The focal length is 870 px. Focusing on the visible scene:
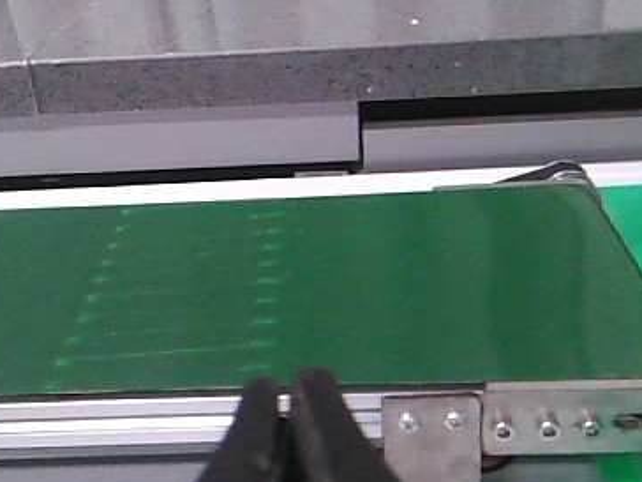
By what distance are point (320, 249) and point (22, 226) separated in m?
0.146

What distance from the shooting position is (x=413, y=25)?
0.592 meters

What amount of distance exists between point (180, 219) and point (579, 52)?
11.55 inches

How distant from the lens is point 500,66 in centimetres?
56.0

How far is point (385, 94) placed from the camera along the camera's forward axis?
57.0cm

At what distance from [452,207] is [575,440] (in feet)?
0.461

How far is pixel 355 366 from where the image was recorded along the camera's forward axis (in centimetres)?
30.8

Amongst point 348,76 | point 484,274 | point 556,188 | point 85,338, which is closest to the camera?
point 85,338

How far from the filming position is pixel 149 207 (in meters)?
0.422

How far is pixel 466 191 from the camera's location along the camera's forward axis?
0.422 meters

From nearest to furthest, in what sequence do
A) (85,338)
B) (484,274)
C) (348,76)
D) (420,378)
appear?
(420,378) < (85,338) < (484,274) < (348,76)

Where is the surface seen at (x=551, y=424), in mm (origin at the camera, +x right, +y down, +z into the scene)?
(76, 60, 295)

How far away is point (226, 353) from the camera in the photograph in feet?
1.042

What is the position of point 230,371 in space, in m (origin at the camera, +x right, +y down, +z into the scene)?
(-0.032, 0.046, 0.308)

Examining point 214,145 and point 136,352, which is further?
point 214,145

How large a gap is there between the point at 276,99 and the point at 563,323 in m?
0.301

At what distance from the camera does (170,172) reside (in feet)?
2.014

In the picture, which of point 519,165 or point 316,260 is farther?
point 519,165

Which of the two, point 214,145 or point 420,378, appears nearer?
point 420,378

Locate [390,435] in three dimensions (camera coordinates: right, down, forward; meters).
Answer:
(0.024, 0.066, 0.301)

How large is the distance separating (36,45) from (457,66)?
0.951ft

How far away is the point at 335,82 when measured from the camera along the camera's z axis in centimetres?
56.6

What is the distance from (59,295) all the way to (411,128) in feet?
1.036
